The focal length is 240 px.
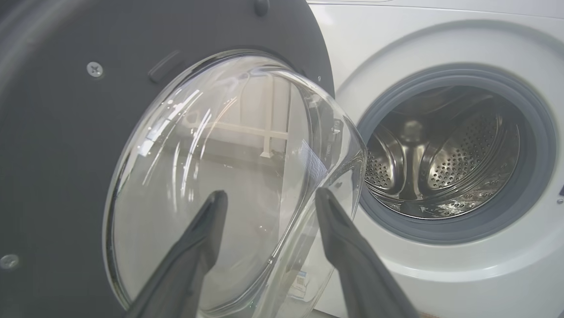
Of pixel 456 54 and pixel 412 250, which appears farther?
pixel 412 250

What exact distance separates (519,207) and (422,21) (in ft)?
1.158

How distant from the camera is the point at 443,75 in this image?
373 mm

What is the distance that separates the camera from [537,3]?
29.9 cm

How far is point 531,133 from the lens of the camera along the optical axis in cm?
36.6

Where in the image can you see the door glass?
(219, 178)

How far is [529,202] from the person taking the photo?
0.398 m

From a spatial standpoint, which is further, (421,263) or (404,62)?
(421,263)

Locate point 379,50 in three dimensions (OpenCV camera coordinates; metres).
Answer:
(0.152, -0.171, 0.377)

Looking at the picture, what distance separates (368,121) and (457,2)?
0.209 m

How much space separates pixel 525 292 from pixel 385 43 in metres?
0.519

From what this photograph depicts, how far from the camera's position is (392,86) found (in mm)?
404

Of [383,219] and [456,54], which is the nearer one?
[456,54]

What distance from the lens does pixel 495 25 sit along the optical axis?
0.325 m

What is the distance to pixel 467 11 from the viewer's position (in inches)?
12.83

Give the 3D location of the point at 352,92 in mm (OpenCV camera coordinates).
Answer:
(123, -117, 423)

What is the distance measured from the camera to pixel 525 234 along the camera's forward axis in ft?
1.375

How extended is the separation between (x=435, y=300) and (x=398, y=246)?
5.34 inches
